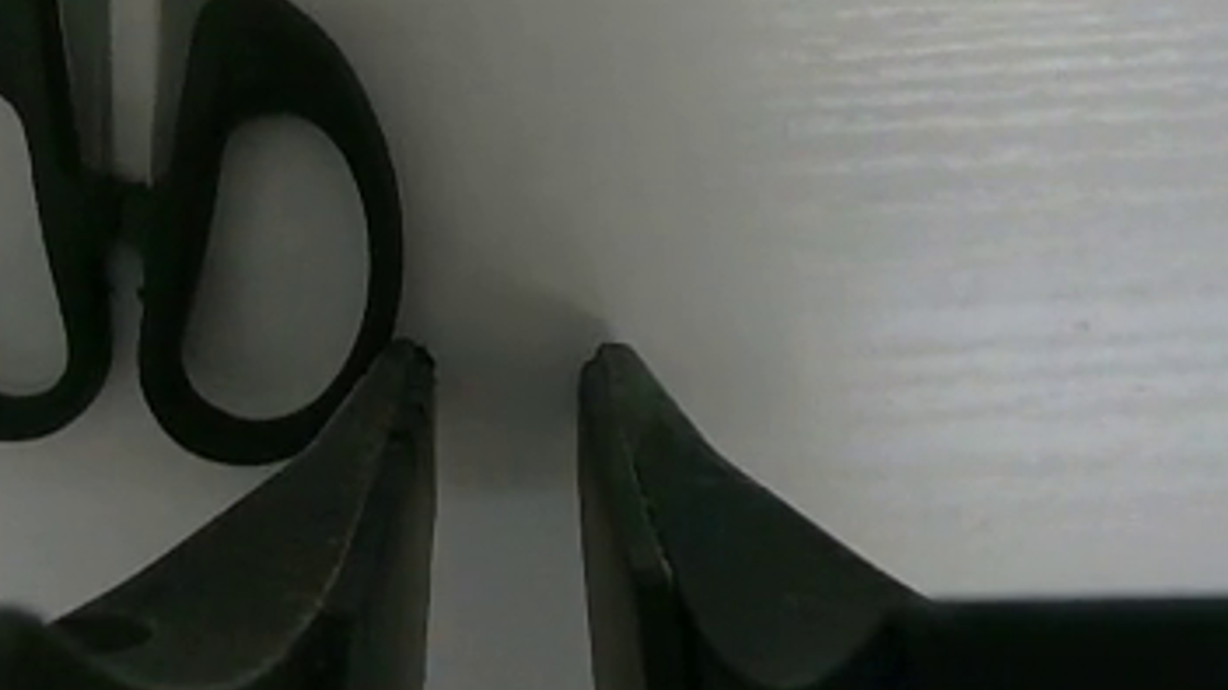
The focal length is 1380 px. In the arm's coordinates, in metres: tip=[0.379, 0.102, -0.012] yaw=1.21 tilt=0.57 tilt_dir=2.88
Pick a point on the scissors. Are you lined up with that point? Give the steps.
Scissors: pixel (22, 29)
Where the gripper would land: (507, 368)
Error right in the image ≈ -0.049 m
Error up in the image ≈ 0.038 m
Image right, in the arm's axes = (cos(yaw), sin(yaw)) = (cos(1.21), sin(1.21)) = (0.353, 0.936)
Image up, in the arm's axes = (-sin(yaw), cos(yaw)) = (-0.936, 0.353)
Move = error right · image right + error up · image up = -0.049 · (0.353, 0.936) + 0.038 · (-0.936, 0.353) = (-0.053, -0.032) m
New position = tip + move = (0.379, 0.102) + (-0.053, -0.032) = (0.326, 0.070) m
Distance to move = √((-0.053)² + (-0.032)²) = 0.062 m
Lined up (within 0.02 m)? 0.062 ≥ 0.02, so no
